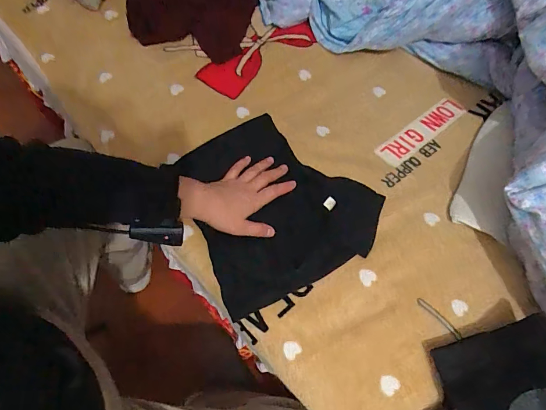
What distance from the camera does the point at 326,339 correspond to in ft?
1.603

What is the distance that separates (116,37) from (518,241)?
727 mm

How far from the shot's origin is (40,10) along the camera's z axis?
71.5cm

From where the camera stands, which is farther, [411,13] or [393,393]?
[411,13]

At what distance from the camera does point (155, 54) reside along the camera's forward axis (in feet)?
1.997

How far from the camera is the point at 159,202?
46.2cm

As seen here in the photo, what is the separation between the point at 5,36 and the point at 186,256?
0.650 m

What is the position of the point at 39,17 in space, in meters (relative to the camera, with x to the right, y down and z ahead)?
(-0.480, -0.385, 0.733)

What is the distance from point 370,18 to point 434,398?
562 millimetres

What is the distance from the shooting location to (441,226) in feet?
1.846

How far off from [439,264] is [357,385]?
0.209 metres

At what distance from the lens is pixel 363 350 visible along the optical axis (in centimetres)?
48.1

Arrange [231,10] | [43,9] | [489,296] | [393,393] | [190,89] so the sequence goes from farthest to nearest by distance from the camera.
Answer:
[43,9] > [190,89] > [231,10] > [489,296] > [393,393]

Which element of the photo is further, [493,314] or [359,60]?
[359,60]

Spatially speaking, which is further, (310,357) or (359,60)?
(359,60)

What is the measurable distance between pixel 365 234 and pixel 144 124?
47.4 centimetres

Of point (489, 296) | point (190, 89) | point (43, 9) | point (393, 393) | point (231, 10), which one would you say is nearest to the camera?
point (393, 393)

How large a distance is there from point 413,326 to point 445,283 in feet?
0.268

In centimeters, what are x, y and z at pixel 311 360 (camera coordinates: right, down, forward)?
(5.1, 20.5, 47.9)

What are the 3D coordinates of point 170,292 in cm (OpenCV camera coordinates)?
(-26.7, 22.7, 93.0)

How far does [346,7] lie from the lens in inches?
20.78

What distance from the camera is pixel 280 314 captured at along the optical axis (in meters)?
0.494

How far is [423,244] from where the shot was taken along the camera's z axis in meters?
0.546
